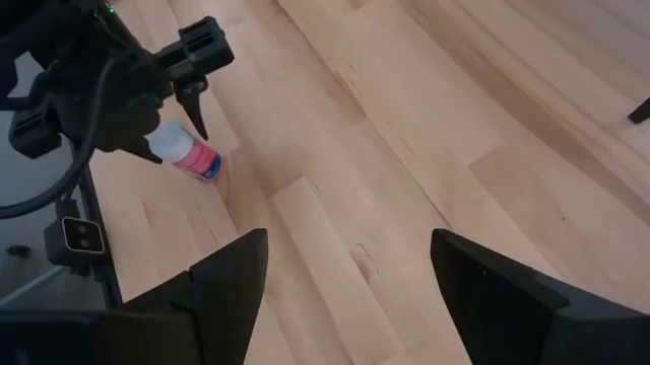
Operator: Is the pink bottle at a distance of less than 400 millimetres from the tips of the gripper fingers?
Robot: yes
